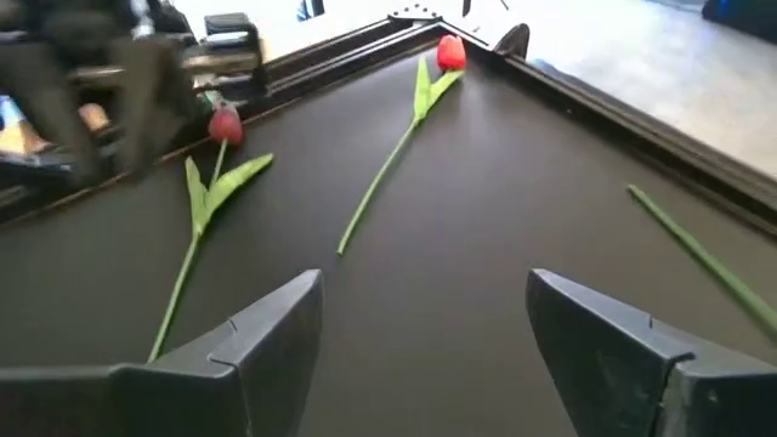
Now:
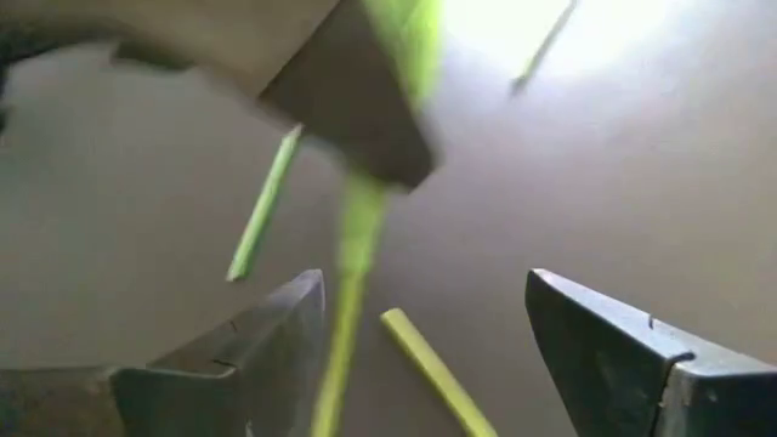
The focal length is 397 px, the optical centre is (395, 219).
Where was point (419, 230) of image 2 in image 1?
hidden
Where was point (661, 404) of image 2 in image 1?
on the gripper
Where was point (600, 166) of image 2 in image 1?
[395, 319]
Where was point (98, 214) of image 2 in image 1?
out of view
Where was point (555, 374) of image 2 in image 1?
on the gripper
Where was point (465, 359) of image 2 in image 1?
out of view
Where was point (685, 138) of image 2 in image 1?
[451, 289]
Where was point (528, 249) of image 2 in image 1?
[344, 394]
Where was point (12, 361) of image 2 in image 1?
out of view
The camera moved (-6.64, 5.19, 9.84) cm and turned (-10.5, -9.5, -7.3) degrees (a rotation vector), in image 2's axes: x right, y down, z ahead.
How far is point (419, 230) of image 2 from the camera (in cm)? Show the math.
Same point in image 1: hidden, so can't triangulate
Depth ≈ 21.0 cm
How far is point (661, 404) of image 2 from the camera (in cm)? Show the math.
Same point in image 1: it moves with the camera, so can't triangulate
Depth ≈ 6.1 cm
